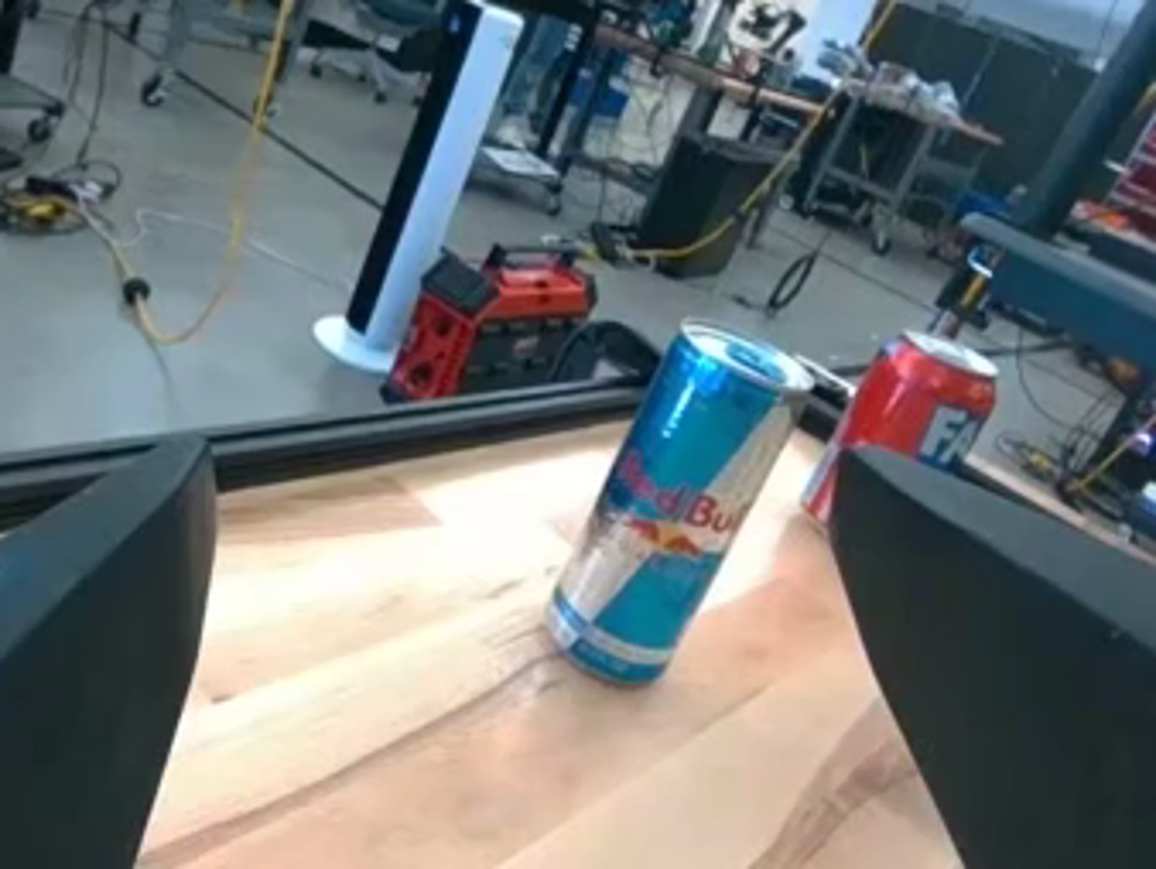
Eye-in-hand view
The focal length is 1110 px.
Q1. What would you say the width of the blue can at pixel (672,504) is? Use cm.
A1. 5.1

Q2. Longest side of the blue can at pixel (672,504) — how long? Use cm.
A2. 13.6

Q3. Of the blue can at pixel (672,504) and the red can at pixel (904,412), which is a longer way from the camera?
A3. red can

